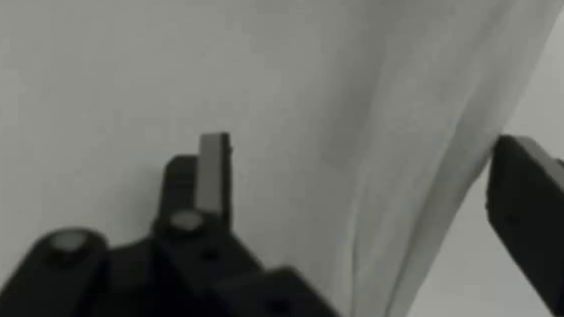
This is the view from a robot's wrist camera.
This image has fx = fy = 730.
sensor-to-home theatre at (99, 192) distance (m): Home theatre not visible
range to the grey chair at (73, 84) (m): Not in the image
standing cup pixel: No standing cup in view
depth at the folded white cloth towel at (126, 33) (m): 0.190
